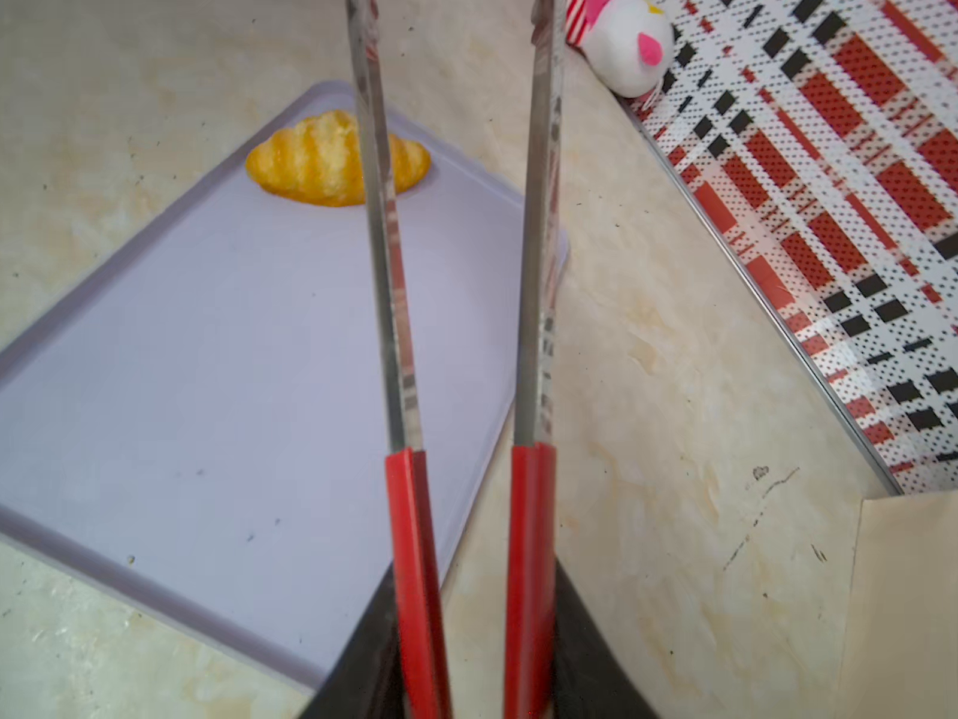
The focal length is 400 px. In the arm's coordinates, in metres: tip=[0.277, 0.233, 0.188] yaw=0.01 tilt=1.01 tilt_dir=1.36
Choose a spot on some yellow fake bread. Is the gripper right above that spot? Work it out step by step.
Yellow fake bread: at (306, 163)
Where the gripper would land: (467, 581)
Offset right in the image ~ -0.081 m
Offset up in the image ~ 0.255 m
Image right, in the arm's axes = (cos(yaw), sin(yaw)) = (cos(0.01), sin(0.01)) = (1.000, 0.010)
Image up, in the arm's axes = (-sin(yaw), cos(yaw)) = (-0.010, 1.000)
Move = offset right * image right + offset up * image up = -0.081 * (1.000, 0.010) + 0.255 * (-0.010, 1.000) = (-0.084, 0.254) m
Target = tip + move = (0.277, 0.233) + (-0.084, 0.254) = (0.193, 0.487) m
Distance to move = sqrt((-0.084)**2 + 0.254**2) = 0.268 m
Lined up (within 0.02 m)? 0.268 >= 0.02, so no
